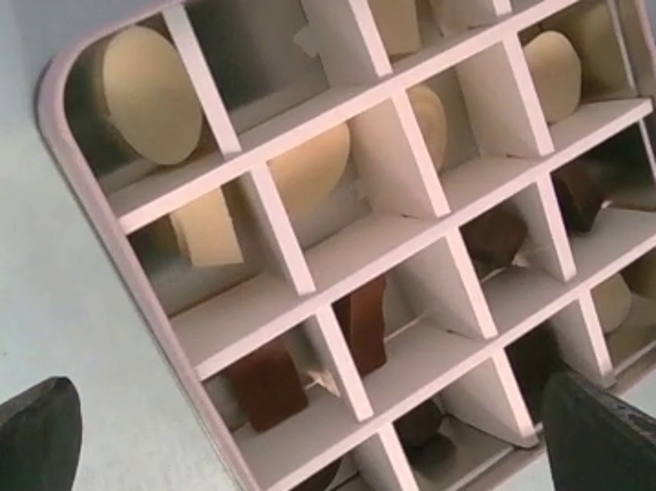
- closer one (pixel (296, 112), pixel (439, 407)): Pixel (296, 112).
- straight-line distance pixel (404, 438) to pixel (222, 480): 6.9 cm.
- pixel (404, 438) camera depth: 27.9 cm.
- line length pixel (236, 20) to pixel (439, 407): 15.3 cm.
- estimated depth of pixel (30, 52): 23.8 cm.
- lens-to-pixel (222, 480) distance: 28.2 cm.
- pixel (465, 384) z-depth: 27.1 cm.
- range pixel (465, 384) to pixel (296, 112): 11.0 cm.
